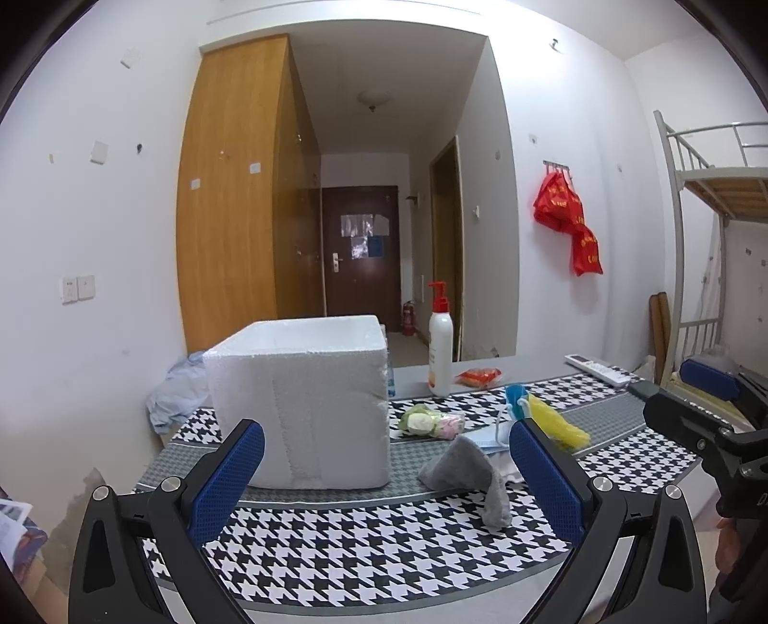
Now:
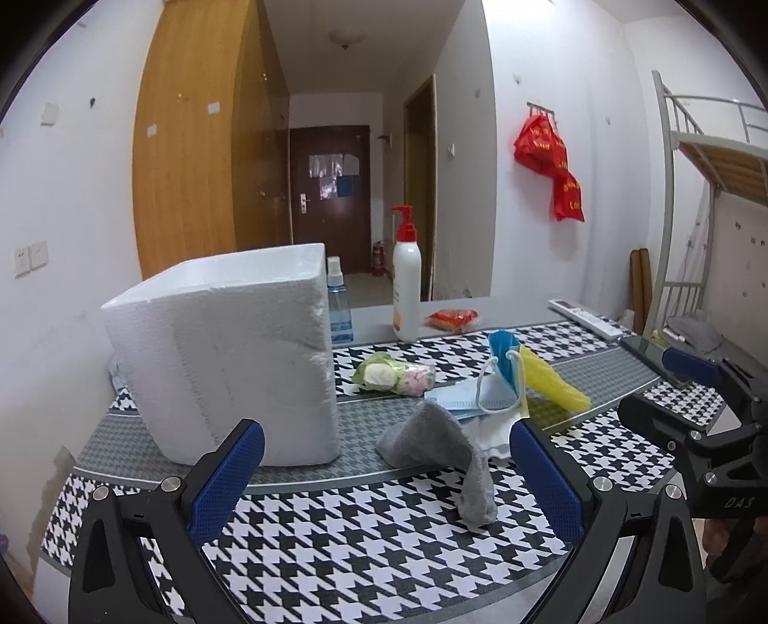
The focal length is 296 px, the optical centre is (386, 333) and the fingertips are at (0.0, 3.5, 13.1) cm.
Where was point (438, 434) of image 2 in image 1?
[467, 461]
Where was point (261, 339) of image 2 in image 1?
[344, 390]
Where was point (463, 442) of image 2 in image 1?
[486, 466]
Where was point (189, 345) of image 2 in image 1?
[285, 392]
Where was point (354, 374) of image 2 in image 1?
[399, 422]
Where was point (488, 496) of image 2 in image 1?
[504, 506]
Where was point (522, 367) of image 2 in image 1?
[530, 412]
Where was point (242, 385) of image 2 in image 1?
[324, 425]
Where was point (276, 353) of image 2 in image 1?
[354, 401]
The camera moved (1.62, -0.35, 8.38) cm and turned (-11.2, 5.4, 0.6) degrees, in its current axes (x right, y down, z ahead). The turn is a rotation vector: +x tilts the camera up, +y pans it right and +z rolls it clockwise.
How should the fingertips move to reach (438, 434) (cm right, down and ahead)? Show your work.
Match in image 1: (467, 461)
Lens distortion: too large to triangulate
Depth by eye ≈ 20.0 cm
Right of the camera ≈ 3.7 cm
Down from the camera ≈ 7.1 cm
From the fingertips = (right, down, depth) - fingertips = (3.7, 7.1, 20.0) - (0.0, 3.5, 13.1) = (3.7, 3.6, 6.9) cm
Between the fingers? no
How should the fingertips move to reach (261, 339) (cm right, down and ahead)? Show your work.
Match in image 1: (344, 390)
Lens distortion: too large to triangulate
Depth by eye ≈ 17.7 cm
Right of the camera ≈ -7.9 cm
Down from the camera ≈ 0.3 cm
From the fingertips = (right, down, depth) - fingertips = (-7.9, 0.3, 17.7) - (0.0, 3.5, 13.1) = (-7.9, -3.2, 4.6) cm
Between the fingers? no
